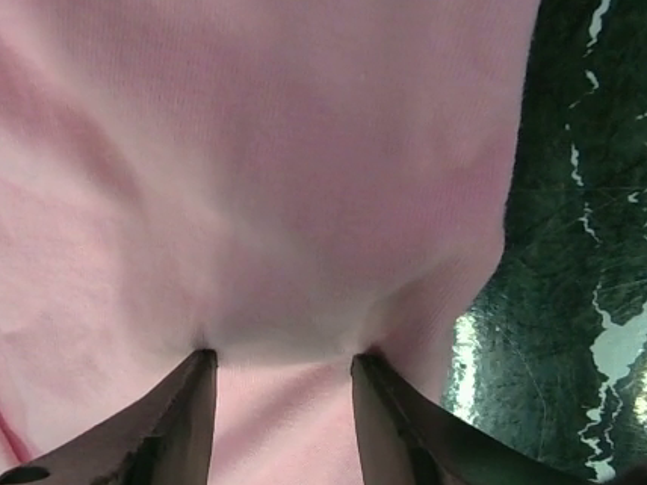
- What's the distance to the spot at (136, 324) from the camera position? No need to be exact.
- About 149 millimeters.
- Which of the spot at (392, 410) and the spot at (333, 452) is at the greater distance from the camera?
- Probably the spot at (333, 452).
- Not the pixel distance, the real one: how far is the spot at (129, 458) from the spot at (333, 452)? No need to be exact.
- Somewhere around 99 millimeters.
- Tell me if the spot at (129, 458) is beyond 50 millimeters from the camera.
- Yep
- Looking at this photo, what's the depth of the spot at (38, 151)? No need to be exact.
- That's 123 millimeters.
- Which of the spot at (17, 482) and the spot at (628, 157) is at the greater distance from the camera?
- The spot at (628, 157), it's more distant.
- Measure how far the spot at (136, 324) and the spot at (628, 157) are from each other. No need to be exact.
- Estimated: 115 millimeters.
